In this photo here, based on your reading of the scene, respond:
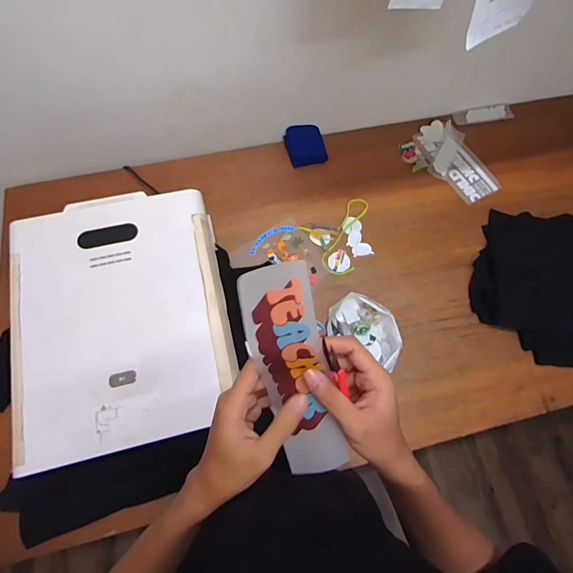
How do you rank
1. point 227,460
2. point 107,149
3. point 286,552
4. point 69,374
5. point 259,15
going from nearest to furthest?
point 227,460, point 286,552, point 69,374, point 259,15, point 107,149

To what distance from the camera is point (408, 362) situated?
867 mm

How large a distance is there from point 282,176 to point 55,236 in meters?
0.610

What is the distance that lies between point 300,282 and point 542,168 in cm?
116.7

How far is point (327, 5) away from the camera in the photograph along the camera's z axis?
0.845 m

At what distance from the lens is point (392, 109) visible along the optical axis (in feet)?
3.577

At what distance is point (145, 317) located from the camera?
688mm

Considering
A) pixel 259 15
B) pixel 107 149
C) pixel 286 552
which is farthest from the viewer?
pixel 107 149

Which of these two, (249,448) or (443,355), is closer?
(249,448)

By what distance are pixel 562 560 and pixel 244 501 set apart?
1.699m

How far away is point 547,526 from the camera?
1.434 m

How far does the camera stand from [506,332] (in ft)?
2.971

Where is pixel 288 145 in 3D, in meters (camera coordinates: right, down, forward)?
(0.006, -0.423, 1.067)

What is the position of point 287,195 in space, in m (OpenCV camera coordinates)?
(0.002, -0.264, 1.037)

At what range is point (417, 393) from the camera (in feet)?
2.756

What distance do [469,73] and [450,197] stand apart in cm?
39.4

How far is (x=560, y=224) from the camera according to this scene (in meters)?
0.999

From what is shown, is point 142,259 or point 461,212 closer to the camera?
point 142,259

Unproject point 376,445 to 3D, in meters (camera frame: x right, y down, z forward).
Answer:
(0.079, 0.139, 0.312)

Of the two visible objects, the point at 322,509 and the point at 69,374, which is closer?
the point at 322,509

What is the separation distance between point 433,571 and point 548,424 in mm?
1680

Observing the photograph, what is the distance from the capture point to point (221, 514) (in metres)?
0.417

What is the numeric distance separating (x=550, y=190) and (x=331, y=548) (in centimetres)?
113.3
